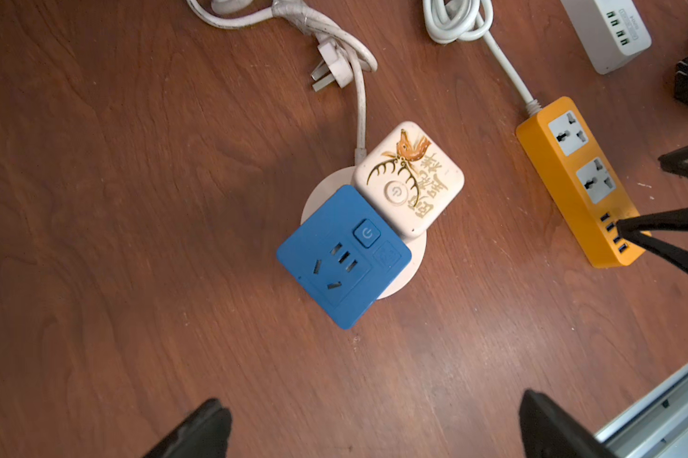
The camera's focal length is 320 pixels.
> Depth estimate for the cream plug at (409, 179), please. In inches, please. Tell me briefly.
7.7 in from the camera.
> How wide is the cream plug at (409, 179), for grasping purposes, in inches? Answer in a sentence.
It measures about 2.2 in.
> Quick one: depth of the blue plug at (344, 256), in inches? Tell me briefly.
7.3 in or so.
